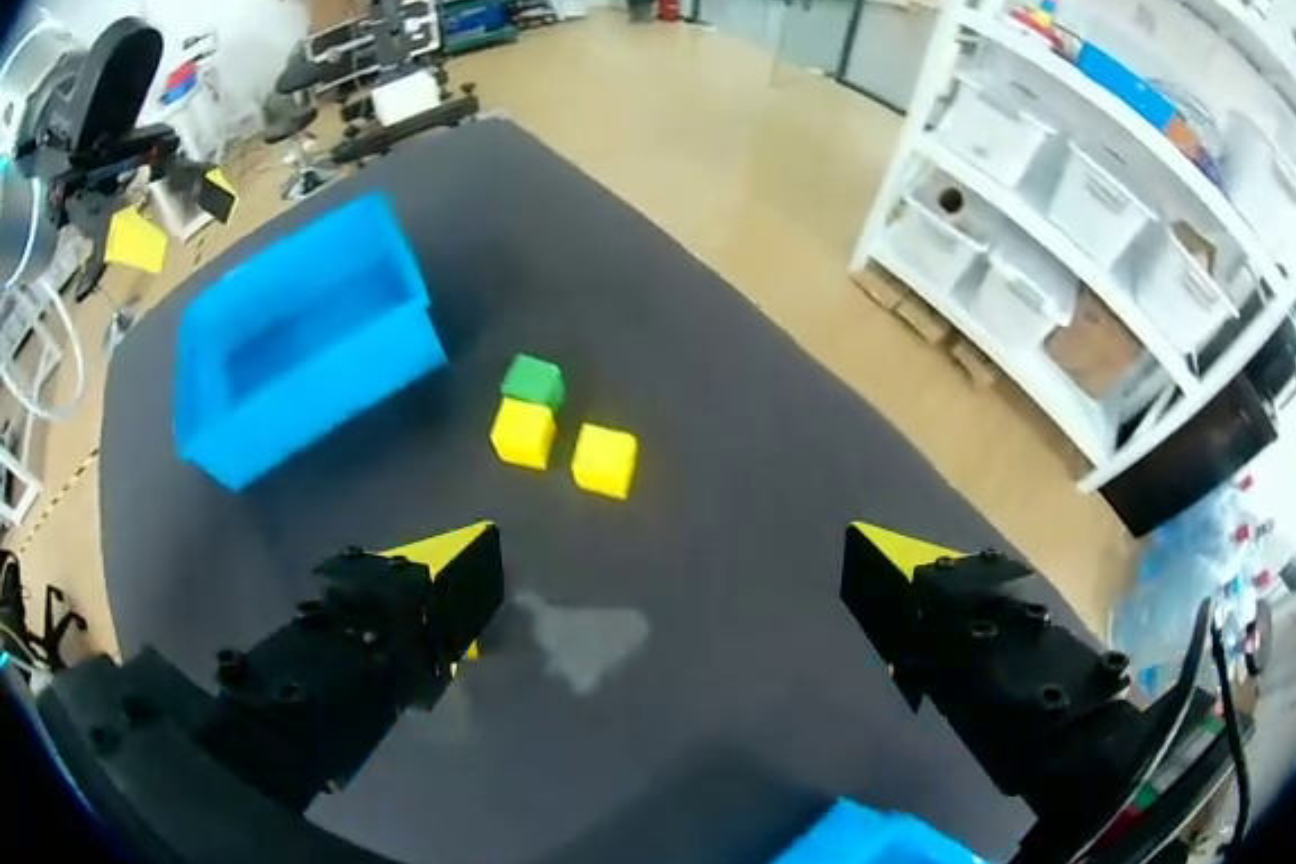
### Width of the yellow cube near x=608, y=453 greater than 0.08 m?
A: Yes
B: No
B

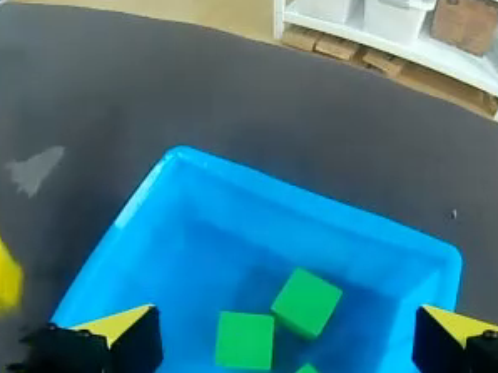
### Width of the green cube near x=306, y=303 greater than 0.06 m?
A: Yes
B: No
B

